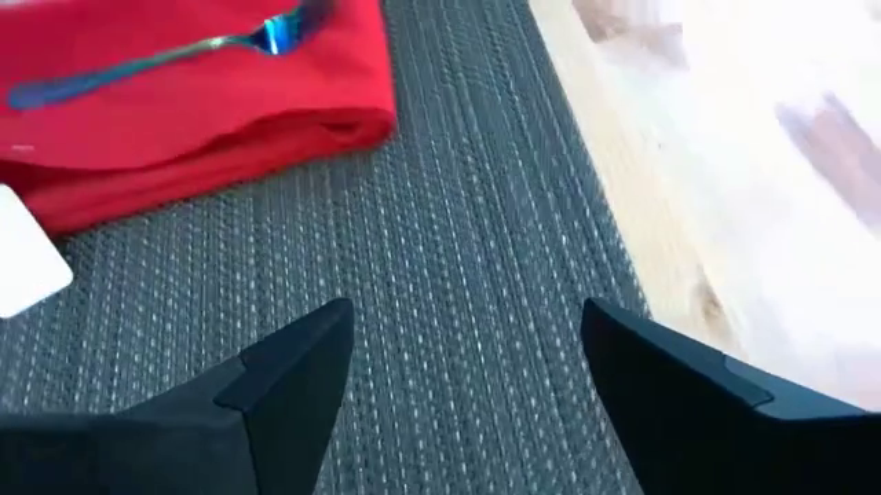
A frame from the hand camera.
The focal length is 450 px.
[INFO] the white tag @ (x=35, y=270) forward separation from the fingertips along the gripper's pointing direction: 99 mm.
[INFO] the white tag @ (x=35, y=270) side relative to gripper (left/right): Left.
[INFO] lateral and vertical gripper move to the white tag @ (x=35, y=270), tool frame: 205 mm to the left and 28 mm down.
